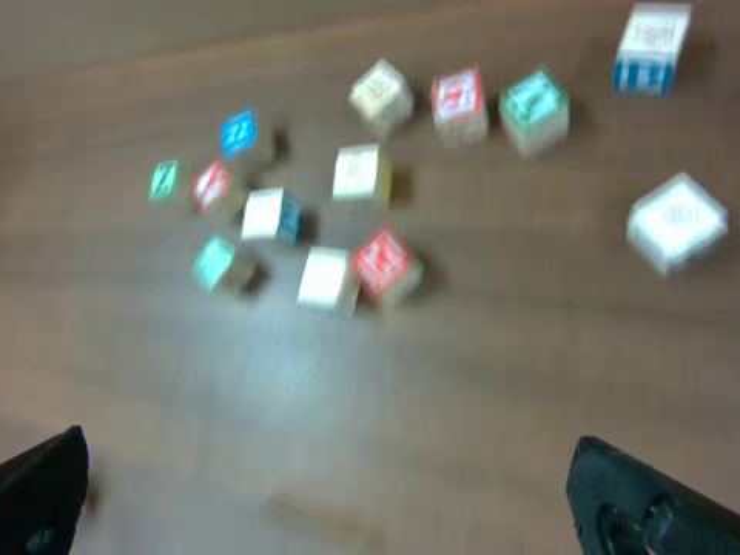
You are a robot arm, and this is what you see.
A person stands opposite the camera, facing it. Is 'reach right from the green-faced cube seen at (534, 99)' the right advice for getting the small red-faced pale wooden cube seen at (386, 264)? Yes.
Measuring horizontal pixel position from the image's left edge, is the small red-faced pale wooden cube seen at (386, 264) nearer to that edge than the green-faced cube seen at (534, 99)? Yes.
